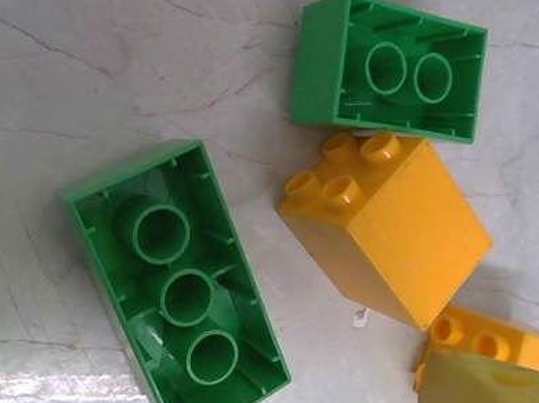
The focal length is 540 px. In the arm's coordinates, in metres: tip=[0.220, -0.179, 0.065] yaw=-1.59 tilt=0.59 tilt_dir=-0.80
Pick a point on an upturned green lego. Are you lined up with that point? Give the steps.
Upturned green lego: at (176, 290)
Where the gripper would land: (142, 328)
Gap right in the image ~ 0.010 m
Gap up in the image ~ 0.007 m
Image right, in the arm's axes = (cos(yaw), sin(yaw)) = (cos(-1.59), sin(-1.59)) = (-0.019, -1.000)
Image up, in the arm's axes = (-sin(yaw), cos(yaw)) = (1.000, -0.019)
Move = gap right * image right + gap up * image up = 0.010 * (-0.019, -1.000) + 0.007 * (1.000, -0.019) = (0.007, -0.010) m
Goal = tip + move = (0.220, -0.179) + (0.007, -0.010) = (0.227, -0.189) m
Length of the move = sqrt(0.007**2 + (-0.010)**2) = 0.012 m
Lined up (within 0.02 m)? 0.012 < 0.02, so yes
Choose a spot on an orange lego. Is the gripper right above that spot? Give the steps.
Orange lego: at (384, 225)
Where the gripper would land: (142, 328)
Gap right in the image ~ 0.056 m
Gap up in the image ~ 0.021 m
Image right, in the arm's axes = (cos(yaw), sin(yaw)) = (cos(-1.59), sin(-1.59)) = (-0.019, -1.000)
Image up, in the arm's axes = (-sin(yaw), cos(yaw)) = (1.000, -0.019)
Move = gap right * image right + gap up * image up = 0.056 * (-0.019, -1.000) + 0.021 * (1.000, -0.019) = (0.020, -0.056) m
Goal = tip + move = (0.220, -0.179) + (0.020, -0.056) = (0.240, -0.235) m
Length of the move = sqrt(0.020**2 + (-0.056)**2) = 0.059 m
Lined up (within 0.02 m)? 0.059 >= 0.02, so no
